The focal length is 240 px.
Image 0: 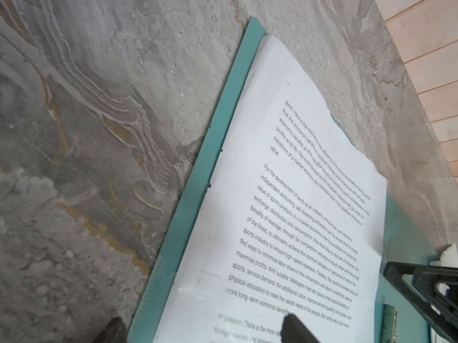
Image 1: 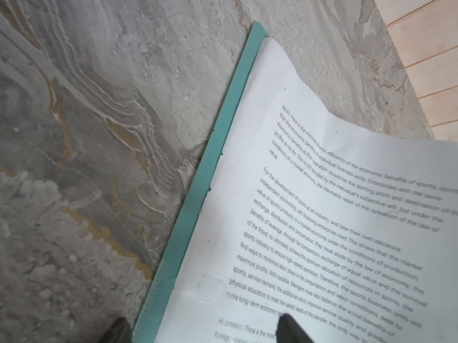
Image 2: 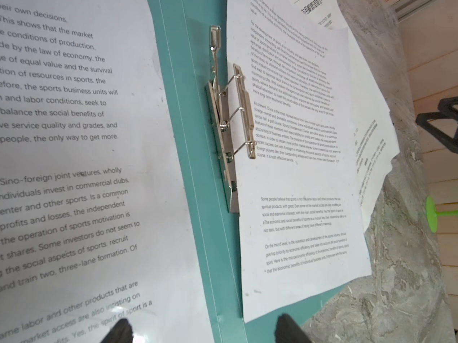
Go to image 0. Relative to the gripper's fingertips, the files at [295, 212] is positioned three inches to the right, zero inches up and three inches forward.
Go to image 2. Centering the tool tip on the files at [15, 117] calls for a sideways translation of four inches to the left.
